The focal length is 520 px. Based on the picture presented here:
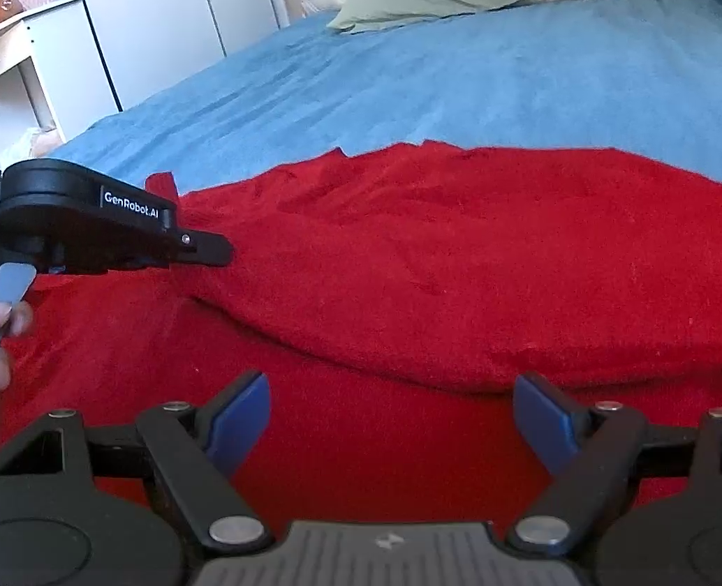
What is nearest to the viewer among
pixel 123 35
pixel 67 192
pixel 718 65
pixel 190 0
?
pixel 67 192

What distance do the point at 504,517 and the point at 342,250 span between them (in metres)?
0.157

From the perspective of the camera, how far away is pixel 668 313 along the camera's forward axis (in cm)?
16.0

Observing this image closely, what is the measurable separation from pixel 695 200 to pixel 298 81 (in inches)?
25.61

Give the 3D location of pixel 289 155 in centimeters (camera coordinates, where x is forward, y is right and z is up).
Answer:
(44.5, -6.4, 12.1)

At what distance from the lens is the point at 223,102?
2.459 feet

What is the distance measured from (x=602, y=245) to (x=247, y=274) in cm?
16.7

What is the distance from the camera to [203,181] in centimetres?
45.2

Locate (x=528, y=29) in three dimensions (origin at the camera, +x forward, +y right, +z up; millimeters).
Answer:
(695, 256, 405)

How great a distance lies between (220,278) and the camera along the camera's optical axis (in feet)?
0.828

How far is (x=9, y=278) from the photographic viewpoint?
19.0 centimetres

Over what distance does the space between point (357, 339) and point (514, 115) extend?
280 mm

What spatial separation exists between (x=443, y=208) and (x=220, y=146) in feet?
1.153

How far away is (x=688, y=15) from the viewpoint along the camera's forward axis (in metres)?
0.597

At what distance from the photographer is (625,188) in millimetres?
239

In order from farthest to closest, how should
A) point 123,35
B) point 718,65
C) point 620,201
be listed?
point 123,35
point 718,65
point 620,201

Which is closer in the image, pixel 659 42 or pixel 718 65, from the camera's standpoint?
pixel 718 65

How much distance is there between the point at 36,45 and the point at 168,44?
473 mm

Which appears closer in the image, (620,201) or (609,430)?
(609,430)

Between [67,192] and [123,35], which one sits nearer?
[67,192]

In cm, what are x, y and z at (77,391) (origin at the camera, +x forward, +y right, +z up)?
(22.6, -14.0, -5.0)

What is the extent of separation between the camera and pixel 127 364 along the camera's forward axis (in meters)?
0.235

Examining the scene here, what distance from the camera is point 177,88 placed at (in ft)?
3.157
